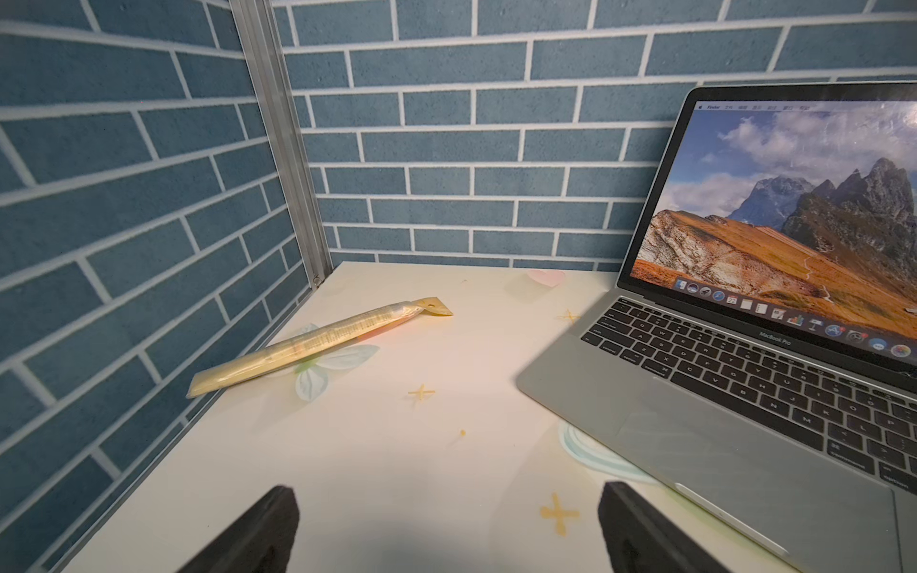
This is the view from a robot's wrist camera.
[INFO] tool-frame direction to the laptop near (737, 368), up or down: down
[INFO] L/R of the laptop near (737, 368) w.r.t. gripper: right
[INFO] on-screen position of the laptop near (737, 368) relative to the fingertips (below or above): above
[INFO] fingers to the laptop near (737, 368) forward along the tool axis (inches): 6.9
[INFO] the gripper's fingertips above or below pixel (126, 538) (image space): above
